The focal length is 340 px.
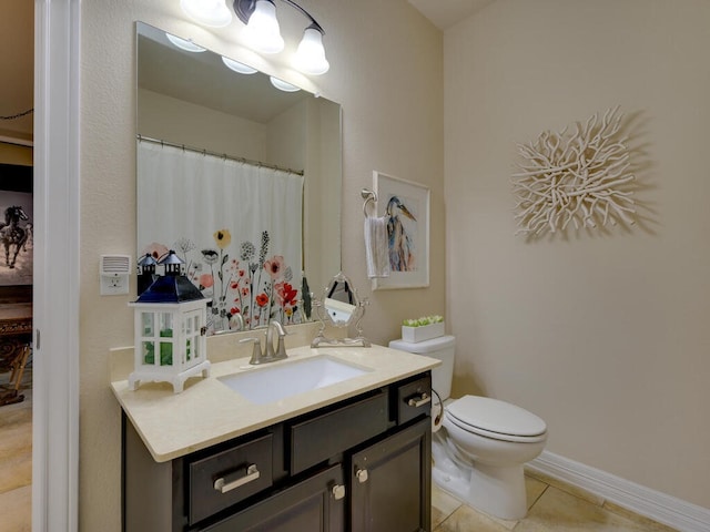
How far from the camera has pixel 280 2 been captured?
1534mm

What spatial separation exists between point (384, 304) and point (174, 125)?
132cm

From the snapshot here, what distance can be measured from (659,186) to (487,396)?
1.48 metres

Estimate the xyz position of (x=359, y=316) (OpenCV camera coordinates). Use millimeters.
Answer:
(25, 256, 1744)

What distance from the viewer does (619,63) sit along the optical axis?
1726mm

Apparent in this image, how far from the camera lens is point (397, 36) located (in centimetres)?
208

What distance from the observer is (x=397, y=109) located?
2.07 metres

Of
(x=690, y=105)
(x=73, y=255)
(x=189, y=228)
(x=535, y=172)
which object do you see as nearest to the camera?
(x=73, y=255)

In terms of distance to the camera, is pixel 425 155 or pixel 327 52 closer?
pixel 327 52

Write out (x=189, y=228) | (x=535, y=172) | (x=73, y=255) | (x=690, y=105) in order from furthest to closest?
(x=535, y=172)
(x=690, y=105)
(x=189, y=228)
(x=73, y=255)

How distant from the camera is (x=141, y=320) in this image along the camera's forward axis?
3.36 ft

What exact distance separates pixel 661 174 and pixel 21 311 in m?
4.64

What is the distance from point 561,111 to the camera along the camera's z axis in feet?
6.23

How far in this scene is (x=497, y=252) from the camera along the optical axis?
2.16 meters

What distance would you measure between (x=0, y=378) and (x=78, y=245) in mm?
3467

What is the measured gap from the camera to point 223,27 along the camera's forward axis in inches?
52.2

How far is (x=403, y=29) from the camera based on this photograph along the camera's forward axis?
2.11 m

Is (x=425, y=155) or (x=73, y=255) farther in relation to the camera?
(x=425, y=155)

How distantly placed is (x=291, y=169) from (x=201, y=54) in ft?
1.74

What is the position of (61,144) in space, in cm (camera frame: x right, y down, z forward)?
(-85, -35, 100)

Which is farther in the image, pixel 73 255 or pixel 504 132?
pixel 504 132

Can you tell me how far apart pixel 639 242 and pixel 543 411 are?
105cm

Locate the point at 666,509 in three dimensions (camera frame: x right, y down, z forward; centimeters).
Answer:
(143, 112, 158)
